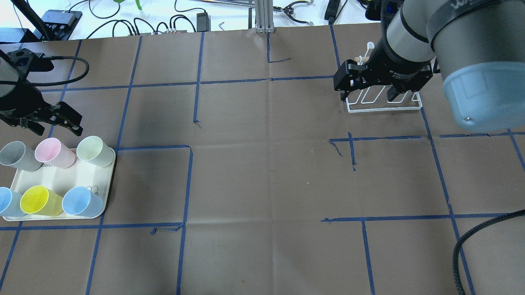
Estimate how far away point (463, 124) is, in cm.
27.0
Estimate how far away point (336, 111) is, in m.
0.915
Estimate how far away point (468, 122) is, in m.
0.263
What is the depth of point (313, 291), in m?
0.708
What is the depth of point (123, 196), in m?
0.838
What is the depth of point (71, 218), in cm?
80.7
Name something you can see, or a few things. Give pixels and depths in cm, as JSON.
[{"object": "black power adapter", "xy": [203, 19], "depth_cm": 121.6}, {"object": "grey plastic cup", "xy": [15, 154], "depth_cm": 85.6}]
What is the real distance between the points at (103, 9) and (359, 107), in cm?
120.1
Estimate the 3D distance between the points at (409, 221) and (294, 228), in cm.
30.8
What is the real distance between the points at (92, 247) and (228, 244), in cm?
37.4
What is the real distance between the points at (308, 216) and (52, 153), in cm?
77.2
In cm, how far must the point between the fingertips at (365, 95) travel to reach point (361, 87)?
7.4
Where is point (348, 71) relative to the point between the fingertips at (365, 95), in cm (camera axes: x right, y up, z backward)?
-6.4, 1.9, 10.0
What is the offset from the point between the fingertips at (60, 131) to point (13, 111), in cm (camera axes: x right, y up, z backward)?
1.1, 3.0, 13.7
